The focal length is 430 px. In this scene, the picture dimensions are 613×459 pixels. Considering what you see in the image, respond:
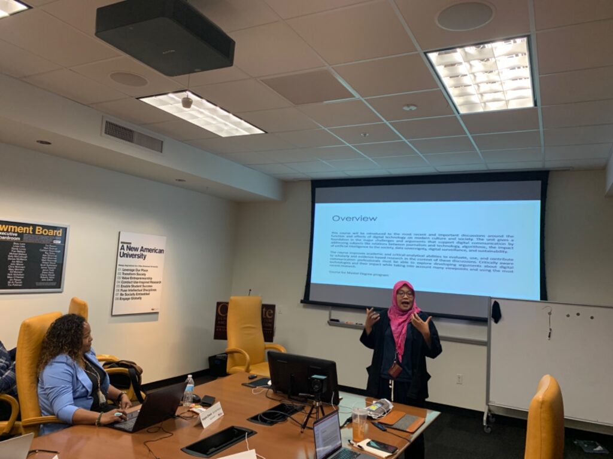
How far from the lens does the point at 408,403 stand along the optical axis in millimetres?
3096

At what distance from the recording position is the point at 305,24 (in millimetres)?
2297

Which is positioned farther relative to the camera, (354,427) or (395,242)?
(395,242)

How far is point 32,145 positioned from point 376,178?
387 cm

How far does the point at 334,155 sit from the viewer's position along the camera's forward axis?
15.9 ft

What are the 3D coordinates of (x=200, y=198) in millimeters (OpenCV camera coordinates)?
(-1469, -437, 6027)

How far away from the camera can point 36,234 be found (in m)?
4.05

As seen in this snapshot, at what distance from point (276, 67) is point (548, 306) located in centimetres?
358

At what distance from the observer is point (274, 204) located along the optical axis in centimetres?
652

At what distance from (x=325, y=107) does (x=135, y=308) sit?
328cm

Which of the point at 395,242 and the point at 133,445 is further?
the point at 395,242

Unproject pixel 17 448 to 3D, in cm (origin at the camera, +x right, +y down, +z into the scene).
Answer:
(-101, 77, 152)

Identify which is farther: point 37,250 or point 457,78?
point 37,250

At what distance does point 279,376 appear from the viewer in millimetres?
2768

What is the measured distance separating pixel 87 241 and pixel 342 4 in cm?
368

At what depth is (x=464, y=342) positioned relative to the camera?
5027 mm

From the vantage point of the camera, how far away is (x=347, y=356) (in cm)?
570

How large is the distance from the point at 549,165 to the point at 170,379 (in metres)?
5.17

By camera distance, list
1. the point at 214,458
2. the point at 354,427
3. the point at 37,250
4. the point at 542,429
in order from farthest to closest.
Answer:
the point at 37,250 > the point at 354,427 > the point at 214,458 > the point at 542,429

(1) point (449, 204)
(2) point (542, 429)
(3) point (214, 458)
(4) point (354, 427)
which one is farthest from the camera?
(1) point (449, 204)

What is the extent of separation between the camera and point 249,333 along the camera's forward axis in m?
5.16

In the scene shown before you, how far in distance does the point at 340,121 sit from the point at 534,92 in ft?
4.86

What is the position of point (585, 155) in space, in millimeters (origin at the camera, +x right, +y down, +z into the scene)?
(2712, -720, 4219)
